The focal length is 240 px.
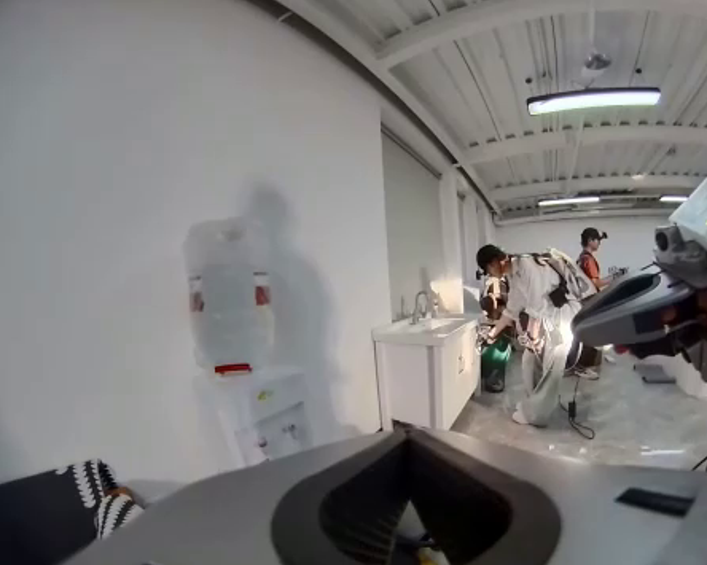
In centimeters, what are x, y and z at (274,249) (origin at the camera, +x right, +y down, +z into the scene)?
(-34.5, -14.9, 105.2)

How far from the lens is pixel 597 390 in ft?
4.500

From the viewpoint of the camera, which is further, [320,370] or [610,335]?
[320,370]

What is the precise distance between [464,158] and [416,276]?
1799 mm

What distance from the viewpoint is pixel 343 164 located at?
4.601 ft

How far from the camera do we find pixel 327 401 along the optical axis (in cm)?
117.1

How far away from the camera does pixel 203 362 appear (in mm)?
642

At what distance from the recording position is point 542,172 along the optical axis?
292.0cm

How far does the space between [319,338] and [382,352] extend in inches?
18.75

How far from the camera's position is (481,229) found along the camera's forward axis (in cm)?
381.6

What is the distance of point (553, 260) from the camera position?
1.211 m

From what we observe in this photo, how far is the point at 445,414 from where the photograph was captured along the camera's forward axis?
48.22 inches

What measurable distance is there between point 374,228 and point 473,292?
2348mm

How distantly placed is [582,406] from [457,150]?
9.850 ft

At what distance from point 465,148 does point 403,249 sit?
1.848 meters

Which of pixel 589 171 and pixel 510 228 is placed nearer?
pixel 589 171

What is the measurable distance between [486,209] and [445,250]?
180.9cm

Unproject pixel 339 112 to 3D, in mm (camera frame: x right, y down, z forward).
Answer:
(-117, -1084, 1397)

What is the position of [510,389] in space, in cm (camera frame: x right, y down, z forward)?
(150.1, 102.6, 186.0)

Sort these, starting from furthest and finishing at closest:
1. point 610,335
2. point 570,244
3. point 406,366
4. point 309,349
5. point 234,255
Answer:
point 570,244 → point 406,366 → point 309,349 → point 234,255 → point 610,335

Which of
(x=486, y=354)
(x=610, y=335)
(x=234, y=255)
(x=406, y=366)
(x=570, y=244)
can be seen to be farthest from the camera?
(x=570, y=244)

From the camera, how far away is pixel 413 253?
7.381 ft

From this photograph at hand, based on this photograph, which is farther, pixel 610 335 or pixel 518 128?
pixel 518 128
